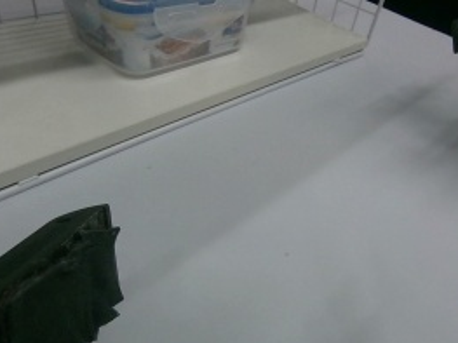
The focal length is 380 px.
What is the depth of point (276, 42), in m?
0.340
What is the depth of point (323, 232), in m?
0.206
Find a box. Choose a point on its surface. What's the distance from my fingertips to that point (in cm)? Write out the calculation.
Where the fingertips would meet: at (293, 234), depth ≈ 11.4 cm
Box: at (152, 35), depth ≈ 23.6 cm
Ahead = object depth - fingertip depth = 23.6 - 11.4 = 12.2 cm
Right of the fingertips ≈ -7.8 cm
Down from the fingertips ≈ -11.6 cm
Distance = √(ahead² + right² + down²) = √(12.2² + (-7.8)² + (-11.6)²) = 18.6 cm
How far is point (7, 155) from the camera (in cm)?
18.7
